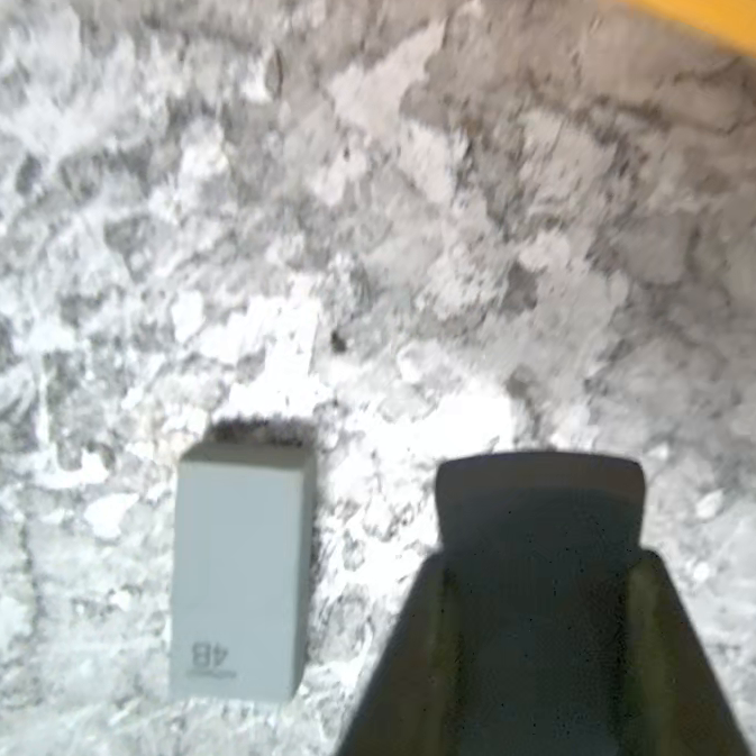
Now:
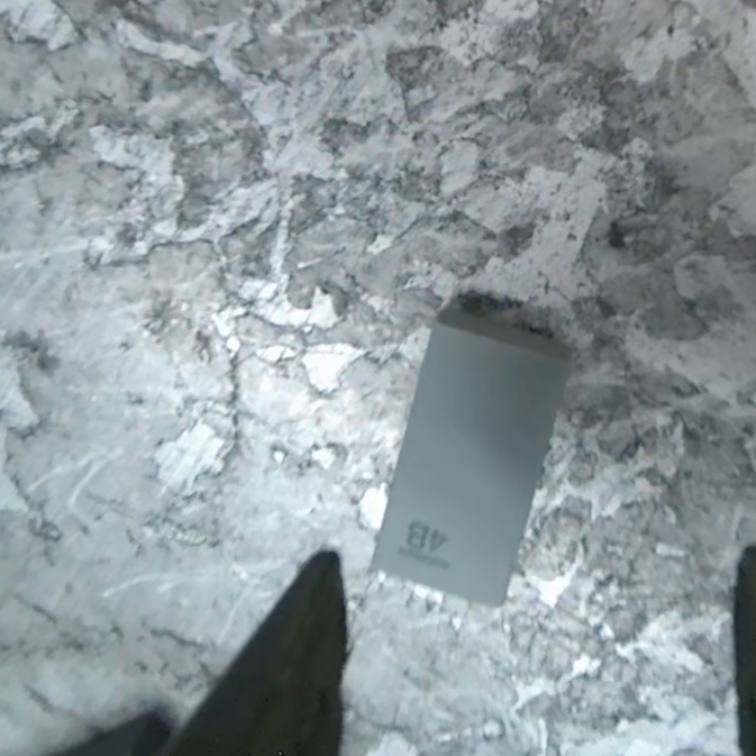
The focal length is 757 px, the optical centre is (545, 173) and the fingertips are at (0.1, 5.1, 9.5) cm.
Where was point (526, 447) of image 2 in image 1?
[285, 552]
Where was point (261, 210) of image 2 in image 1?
[20, 391]
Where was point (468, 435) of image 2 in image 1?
[231, 554]
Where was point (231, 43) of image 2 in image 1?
out of view
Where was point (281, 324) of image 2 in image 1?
[58, 488]
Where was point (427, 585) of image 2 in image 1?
[231, 696]
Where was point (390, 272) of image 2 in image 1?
[146, 420]
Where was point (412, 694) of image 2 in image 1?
out of view
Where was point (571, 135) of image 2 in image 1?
[280, 263]
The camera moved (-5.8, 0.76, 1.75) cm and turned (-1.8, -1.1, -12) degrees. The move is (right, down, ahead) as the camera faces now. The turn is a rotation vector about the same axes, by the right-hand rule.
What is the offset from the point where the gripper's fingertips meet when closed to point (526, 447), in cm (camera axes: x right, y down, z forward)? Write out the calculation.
Match in image 1: (285, 552)
Lens distortion: small
Without the rotation = (285, 552) rotated by (1.8, 1.1, 12) degrees = (236, 461)
Disparity in x = 236 - 526 = -290 px
Pixels from centre = 236 - 545 = -309 px
Depth = (focal length * move right - pixels from centre * move ahead) / disparity = (757 * (-5.8) - (-309) * 1.75) / (-290) = (-4390.6 - (-540.75)) / (-290) = -3849.85 / (-290) = 13.3 cm
Right of the camera ≈ -0.3 cm
Down from the camera ≈ 4.5 cm
Offset = (right, down, depth) - fingertips = (-0.3, 4.5, 13.3) - (0.1, 5.1, 9.5) = (-0.4, -0.6, 3.8) cm
Between the fingers? no
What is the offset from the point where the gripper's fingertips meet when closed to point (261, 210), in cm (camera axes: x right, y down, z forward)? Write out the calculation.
Match in image 1: (20, 391)
Lens distortion: small
Without the rotation = (20, 391) rotated by (1.8, 1.1, 12) degrees = (14, 253)
Disparity in x = 14 - 261 = -247 px
Pixels from centre = 14 - 545 = -531 px
Depth = (focal length * move right - pixels from centre * move ahead) / disparity = (757 * (-5.8) - (-531) * 1.75) / (-247) = (-4390.6 - (-929.25)) / (-247) = -3461.35 / (-247) = 14.0 cm
Right of the camera = (x - centre x) * depth / focal length = (261 - 545) * 14.0 / 757 = -5.3 cm
Down from the camera = (y - centre y) * depth / focal length = (210 - 173) * 14.0 / 757 = 0.7 cm
Offset = (right, down, depth) - fingertips = (-5.3, 0.7, 14.0) - (0.1, 5.1, 9.5) = (-5.4, -4.4, 4.5) cm
Between the fingers? no
